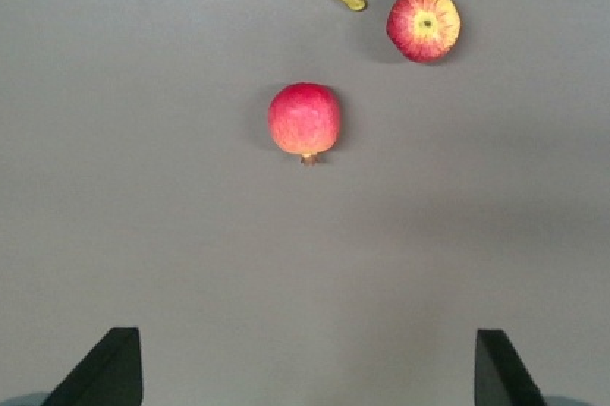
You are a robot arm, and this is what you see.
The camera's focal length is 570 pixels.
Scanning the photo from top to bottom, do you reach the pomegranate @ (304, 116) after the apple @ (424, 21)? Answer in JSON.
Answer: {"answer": "yes"}
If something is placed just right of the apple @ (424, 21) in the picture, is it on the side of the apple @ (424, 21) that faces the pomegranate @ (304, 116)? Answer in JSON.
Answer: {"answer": "no"}
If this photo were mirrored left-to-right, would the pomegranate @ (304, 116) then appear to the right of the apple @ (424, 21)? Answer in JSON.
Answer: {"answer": "yes"}
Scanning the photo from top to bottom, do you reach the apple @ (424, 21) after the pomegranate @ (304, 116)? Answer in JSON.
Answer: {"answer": "no"}
